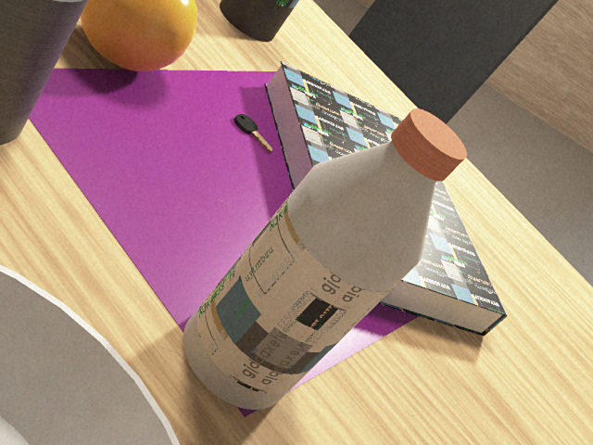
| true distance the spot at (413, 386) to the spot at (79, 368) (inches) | 10 |
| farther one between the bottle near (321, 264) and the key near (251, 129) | key |
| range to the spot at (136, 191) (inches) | 17 |
